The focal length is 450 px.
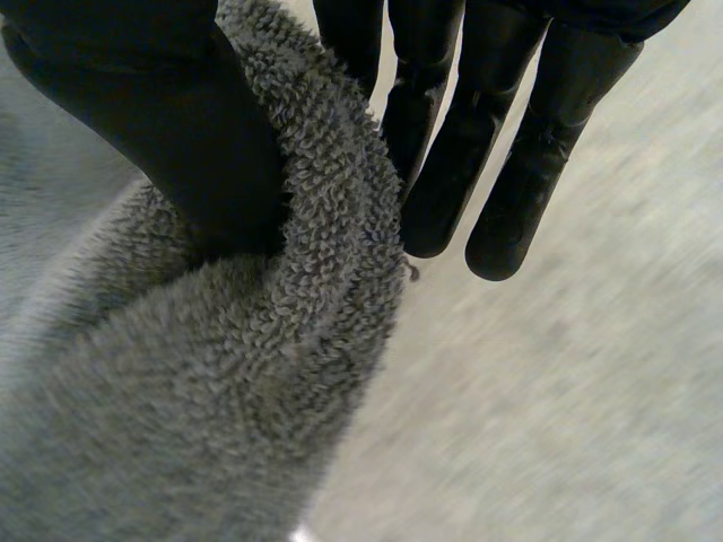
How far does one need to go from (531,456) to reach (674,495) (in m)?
0.142

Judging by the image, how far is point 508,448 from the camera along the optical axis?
517 mm

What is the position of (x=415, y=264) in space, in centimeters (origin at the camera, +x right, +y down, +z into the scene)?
(7.7, -0.4, 59.9)

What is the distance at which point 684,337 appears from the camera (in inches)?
19.20

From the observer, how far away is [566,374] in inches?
20.27

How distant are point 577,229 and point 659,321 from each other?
136mm

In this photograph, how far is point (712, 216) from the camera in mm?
504

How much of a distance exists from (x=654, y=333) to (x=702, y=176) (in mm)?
194

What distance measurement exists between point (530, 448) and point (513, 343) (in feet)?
0.395

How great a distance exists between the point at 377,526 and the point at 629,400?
1.082ft

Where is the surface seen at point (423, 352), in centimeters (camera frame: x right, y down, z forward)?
(8.4, 10.9, 56.9)

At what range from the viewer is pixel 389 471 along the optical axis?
1.808 ft

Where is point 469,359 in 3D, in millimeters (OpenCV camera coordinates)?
(138, 114, 551)

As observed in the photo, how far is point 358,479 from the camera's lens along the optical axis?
560 mm

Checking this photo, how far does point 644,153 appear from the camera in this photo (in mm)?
540

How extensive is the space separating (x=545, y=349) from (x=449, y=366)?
0.378 feet

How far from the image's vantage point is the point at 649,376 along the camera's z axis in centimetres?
49.0

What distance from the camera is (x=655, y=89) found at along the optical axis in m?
0.551
